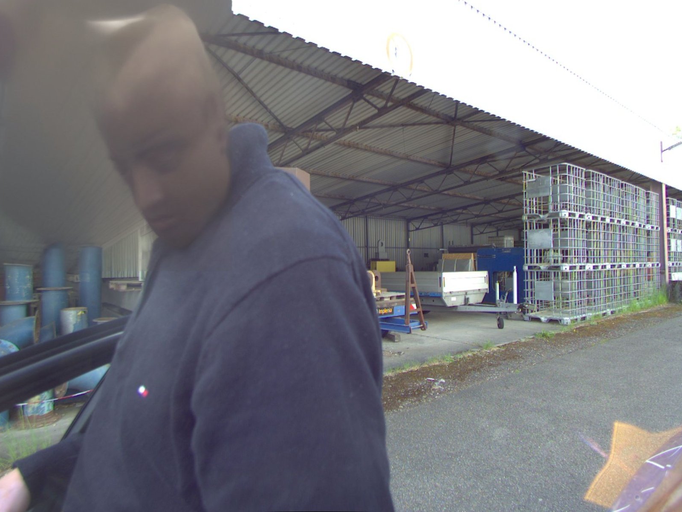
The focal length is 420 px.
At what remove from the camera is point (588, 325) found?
9034mm

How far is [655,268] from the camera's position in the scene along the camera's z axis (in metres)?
14.4

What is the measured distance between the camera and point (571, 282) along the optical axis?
33.9ft

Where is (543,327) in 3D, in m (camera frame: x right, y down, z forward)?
(4.49, 1.41, 8.87)

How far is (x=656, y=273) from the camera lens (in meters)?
14.4

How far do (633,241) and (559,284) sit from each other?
4971mm

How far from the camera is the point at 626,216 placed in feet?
44.5

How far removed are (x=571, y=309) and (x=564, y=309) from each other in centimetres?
59

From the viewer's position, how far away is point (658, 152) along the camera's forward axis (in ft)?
44.7

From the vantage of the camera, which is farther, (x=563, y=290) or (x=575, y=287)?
(x=575, y=287)

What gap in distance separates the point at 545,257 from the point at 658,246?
6196 millimetres

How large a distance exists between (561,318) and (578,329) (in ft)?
3.64

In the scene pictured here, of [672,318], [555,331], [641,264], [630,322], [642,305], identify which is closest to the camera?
[555,331]

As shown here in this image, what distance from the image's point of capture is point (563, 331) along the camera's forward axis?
8.35m

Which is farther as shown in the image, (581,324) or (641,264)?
(641,264)

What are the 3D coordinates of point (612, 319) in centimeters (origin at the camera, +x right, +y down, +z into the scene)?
(665, 141, 999)

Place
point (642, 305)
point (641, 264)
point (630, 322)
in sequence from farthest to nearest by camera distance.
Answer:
1. point (641, 264)
2. point (642, 305)
3. point (630, 322)

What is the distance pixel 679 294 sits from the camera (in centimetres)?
1374

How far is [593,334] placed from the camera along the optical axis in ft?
26.8

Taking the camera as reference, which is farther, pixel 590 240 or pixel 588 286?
pixel 590 240

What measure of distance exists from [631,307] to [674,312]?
3.95 ft

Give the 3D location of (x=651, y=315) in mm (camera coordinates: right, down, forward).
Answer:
(8166, 1418, 10789)

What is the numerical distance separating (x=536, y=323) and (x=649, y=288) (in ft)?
26.6
